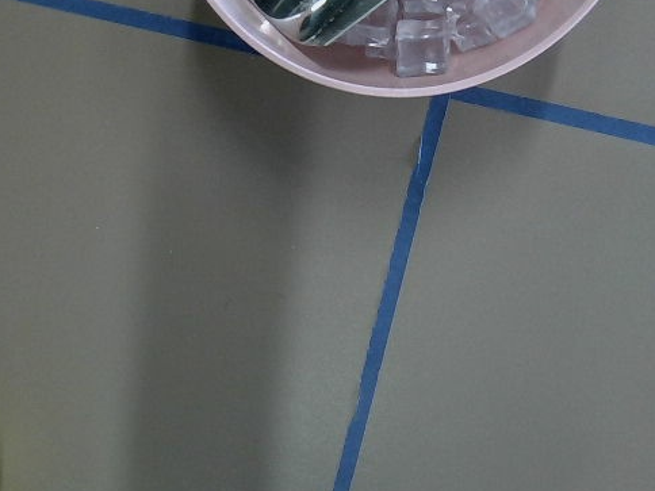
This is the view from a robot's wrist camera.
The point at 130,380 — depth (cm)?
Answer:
39.0
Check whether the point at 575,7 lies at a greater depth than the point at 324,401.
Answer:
no
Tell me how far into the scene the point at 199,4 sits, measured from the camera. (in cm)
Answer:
34.9
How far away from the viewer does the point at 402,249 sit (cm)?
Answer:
36.1
